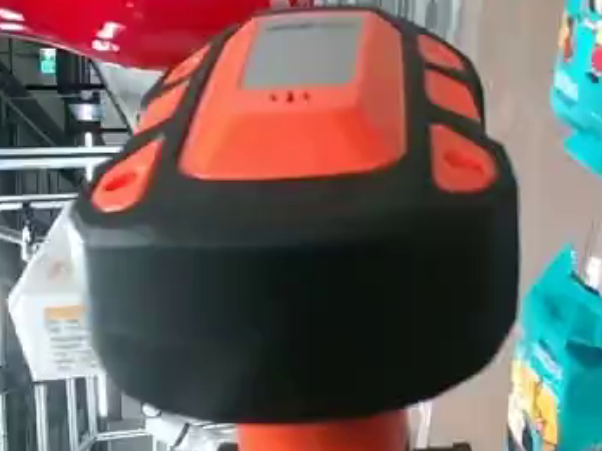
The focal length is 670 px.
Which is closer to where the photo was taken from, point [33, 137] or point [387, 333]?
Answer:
point [387, 333]
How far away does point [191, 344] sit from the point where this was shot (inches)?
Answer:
~2.9in
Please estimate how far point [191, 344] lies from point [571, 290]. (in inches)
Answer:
~7.1in
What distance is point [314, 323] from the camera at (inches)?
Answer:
~2.8in
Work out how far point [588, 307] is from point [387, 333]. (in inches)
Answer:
~6.3in
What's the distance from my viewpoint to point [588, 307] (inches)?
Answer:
~8.2in
